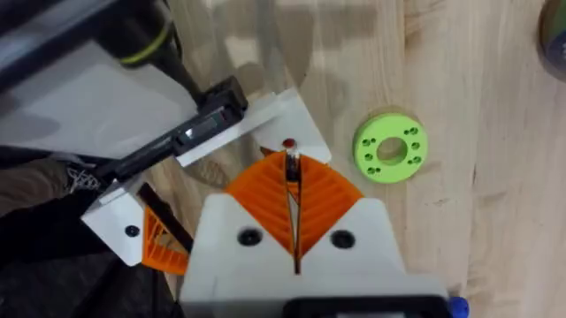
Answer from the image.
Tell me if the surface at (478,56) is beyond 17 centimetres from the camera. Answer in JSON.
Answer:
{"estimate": true}
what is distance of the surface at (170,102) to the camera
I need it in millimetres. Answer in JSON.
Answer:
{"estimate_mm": 161}
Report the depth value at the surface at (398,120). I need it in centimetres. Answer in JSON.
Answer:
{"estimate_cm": 37.6}
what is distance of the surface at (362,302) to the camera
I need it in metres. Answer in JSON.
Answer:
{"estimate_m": 0.093}
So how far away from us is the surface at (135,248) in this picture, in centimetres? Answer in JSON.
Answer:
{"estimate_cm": 23.8}
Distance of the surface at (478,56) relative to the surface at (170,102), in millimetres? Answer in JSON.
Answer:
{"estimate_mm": 357}
